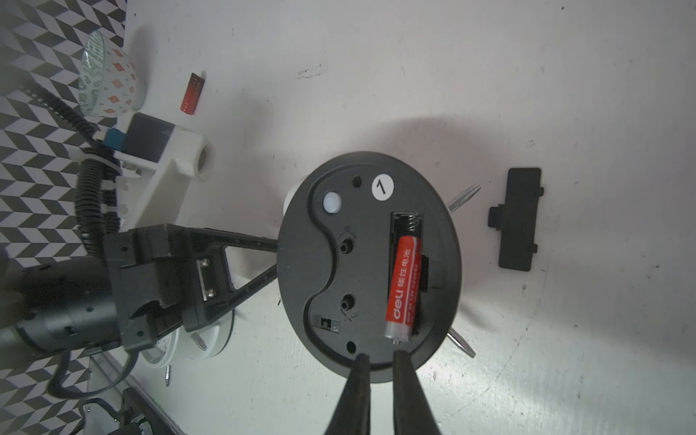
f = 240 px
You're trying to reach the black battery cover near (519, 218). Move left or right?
right
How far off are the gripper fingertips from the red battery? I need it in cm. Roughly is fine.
4 centimetres
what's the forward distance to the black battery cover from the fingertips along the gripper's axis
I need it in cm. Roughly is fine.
7 centimetres
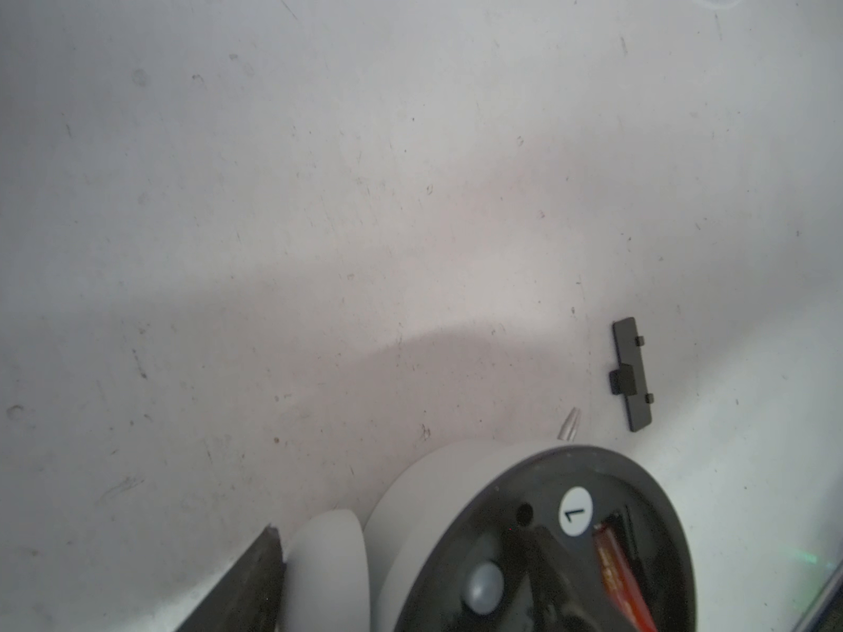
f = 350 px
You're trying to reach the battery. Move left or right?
right
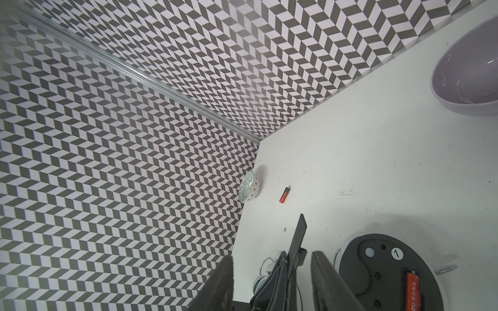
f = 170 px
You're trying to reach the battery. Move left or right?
right
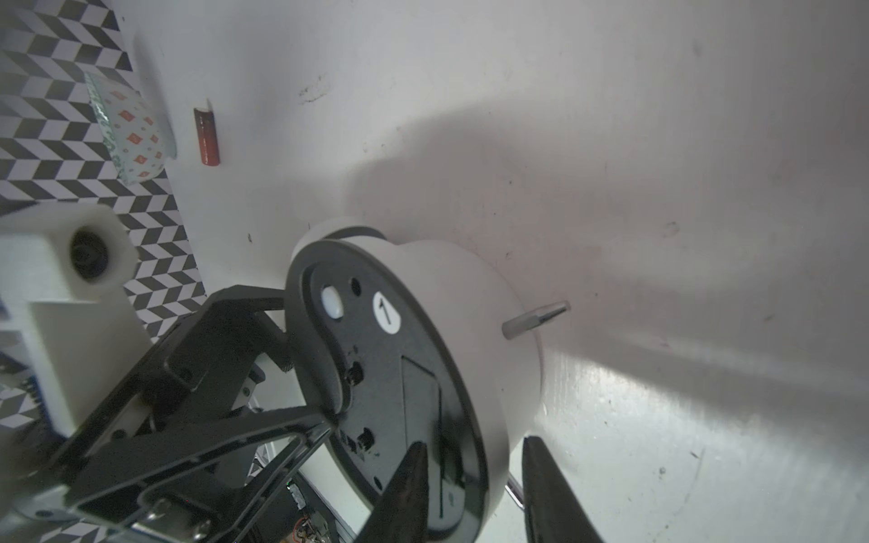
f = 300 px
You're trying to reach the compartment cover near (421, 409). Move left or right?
left
